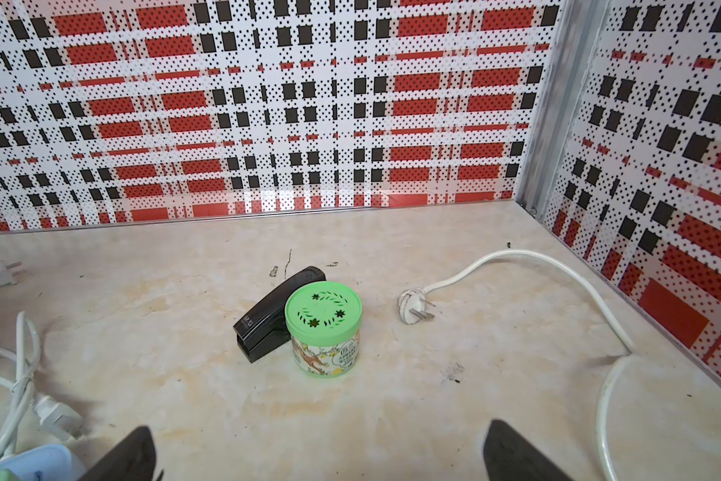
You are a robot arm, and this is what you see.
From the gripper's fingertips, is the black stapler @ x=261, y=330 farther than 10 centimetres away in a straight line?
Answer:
yes
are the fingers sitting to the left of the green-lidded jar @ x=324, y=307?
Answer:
yes
